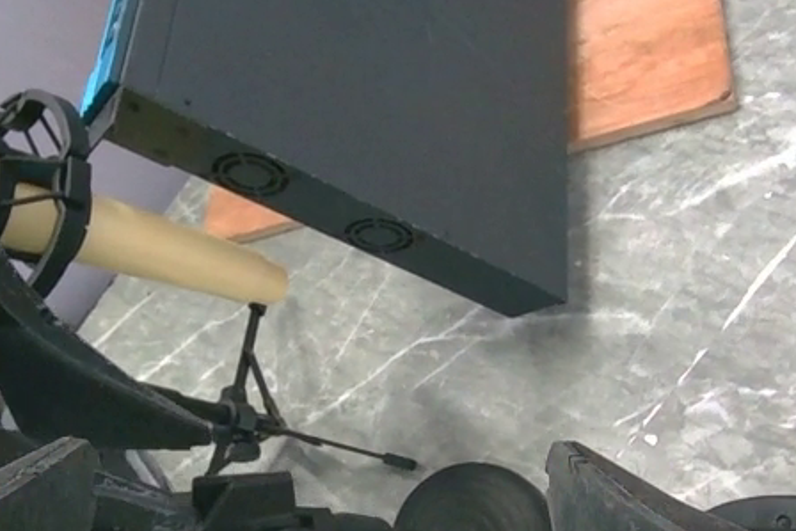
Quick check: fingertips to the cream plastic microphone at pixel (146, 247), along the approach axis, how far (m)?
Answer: Approx. 0.194 metres.
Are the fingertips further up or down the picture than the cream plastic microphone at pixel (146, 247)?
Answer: The fingertips are further down in the picture.
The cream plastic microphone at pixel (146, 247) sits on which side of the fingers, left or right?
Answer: Left for the cream plastic microphone at pixel (146, 247).
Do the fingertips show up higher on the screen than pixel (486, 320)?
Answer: No.
